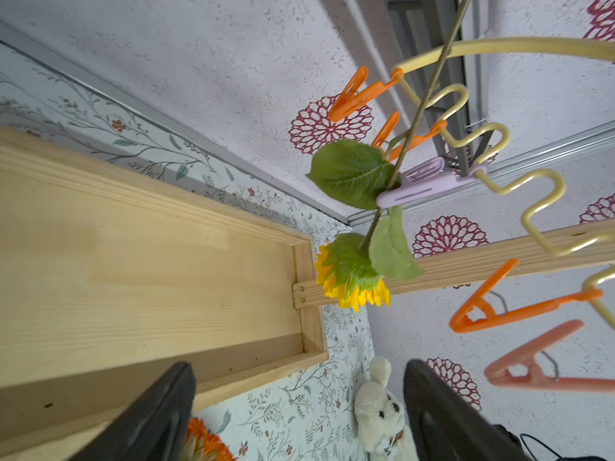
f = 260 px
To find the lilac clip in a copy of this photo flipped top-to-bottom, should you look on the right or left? right
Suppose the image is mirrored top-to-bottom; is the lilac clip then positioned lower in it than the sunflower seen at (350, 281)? yes
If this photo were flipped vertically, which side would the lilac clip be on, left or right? right
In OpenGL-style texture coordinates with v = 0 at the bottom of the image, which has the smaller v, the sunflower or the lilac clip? the sunflower
